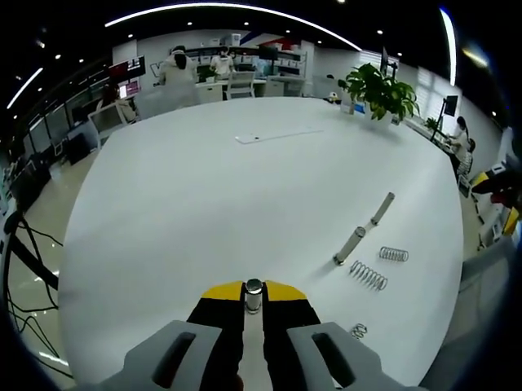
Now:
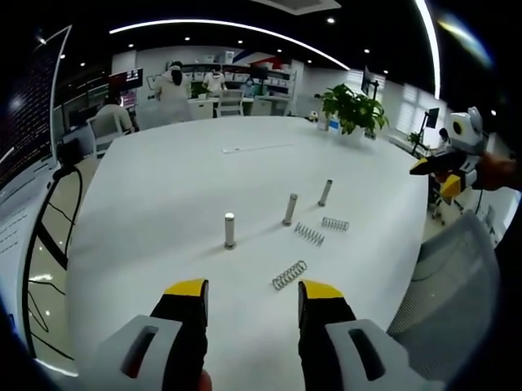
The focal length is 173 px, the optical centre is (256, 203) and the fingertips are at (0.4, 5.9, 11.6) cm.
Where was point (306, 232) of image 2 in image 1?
[364, 273]
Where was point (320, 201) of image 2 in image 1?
[373, 218]
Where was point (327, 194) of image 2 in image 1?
[385, 210]
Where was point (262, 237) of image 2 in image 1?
[313, 284]
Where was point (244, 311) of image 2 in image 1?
out of view
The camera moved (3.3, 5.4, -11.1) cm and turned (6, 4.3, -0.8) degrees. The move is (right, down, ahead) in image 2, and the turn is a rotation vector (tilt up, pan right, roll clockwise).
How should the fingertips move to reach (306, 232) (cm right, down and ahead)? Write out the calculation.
Same point in image 1: (364, 273)
Lens distortion: too large to triangulate
Depth by eye ≈ 28.0 cm
Right of the camera ≈ 8.3 cm
Down from the camera ≈ 5.0 cm
From the fingertips = (right, down, depth) − fingertips = (8.3, 5.0, 28.0) − (0.4, 5.9, 11.6) = (7.9, -0.9, 16.4) cm
Between the fingers? no
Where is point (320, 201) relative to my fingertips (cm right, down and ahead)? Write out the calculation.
Same point in image 1: (373, 218)
Lens distortion: too large to triangulate
Depth by eye ≈ 34.3 cm
Right of the camera ≈ 13.2 cm
Down from the camera ≈ -0.3 cm
From the fingertips = (right, down, depth) − fingertips = (13.2, -0.3, 34.3) − (0.4, 5.9, 11.6) = (12.8, -6.2, 22.7) cm
Between the fingers? no
